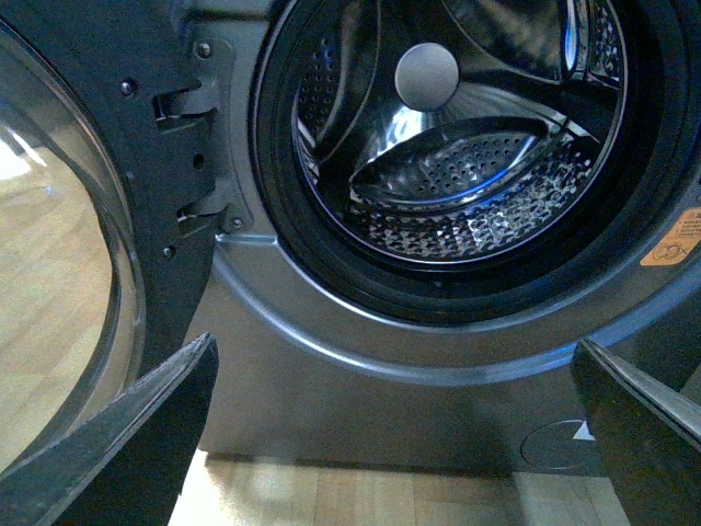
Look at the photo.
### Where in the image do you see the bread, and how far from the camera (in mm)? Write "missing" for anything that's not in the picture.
missing

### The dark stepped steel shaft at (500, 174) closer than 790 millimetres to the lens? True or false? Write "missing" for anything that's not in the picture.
missing

### Point to the floor. Write "missing" for anything that's not in the picture.
(351, 494)

